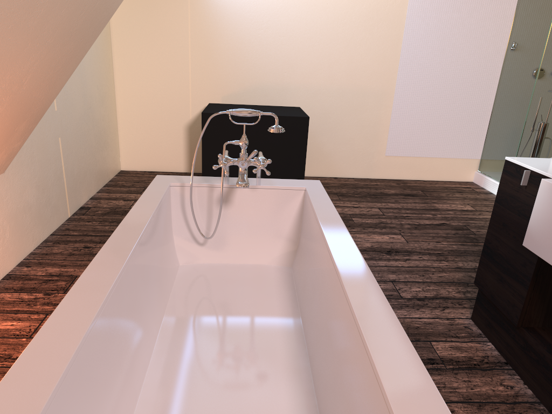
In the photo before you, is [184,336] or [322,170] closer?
[184,336]

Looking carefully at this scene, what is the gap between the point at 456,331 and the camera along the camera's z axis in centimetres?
235

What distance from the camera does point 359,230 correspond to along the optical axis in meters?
3.65

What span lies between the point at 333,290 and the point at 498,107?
4345 mm

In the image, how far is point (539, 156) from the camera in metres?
4.21

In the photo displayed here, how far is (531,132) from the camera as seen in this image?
434 centimetres

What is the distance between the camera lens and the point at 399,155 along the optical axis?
17.0 feet

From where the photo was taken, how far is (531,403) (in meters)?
1.88

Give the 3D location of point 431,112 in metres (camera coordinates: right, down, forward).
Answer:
(1.64, -1.19, 5.04)

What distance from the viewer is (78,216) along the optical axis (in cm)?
365

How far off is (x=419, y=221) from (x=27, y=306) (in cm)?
290

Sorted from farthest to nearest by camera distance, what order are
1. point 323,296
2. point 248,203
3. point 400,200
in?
point 400,200
point 248,203
point 323,296

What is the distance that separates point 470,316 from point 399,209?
6.04 ft

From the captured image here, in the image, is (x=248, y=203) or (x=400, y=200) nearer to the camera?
(x=248, y=203)

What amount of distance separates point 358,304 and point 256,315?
2.34 ft

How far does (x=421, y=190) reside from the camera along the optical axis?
4.89 m

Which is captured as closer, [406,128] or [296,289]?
[296,289]

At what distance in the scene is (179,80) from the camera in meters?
4.80

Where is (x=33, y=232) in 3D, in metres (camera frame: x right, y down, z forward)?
(-1.53, 0.04, 3.02)

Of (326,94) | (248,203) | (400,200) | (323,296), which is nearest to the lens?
(323,296)

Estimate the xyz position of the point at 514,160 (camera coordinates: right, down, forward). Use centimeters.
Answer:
(103, -28, 206)

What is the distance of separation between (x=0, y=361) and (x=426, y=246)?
105 inches

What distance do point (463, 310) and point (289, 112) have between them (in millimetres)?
2292
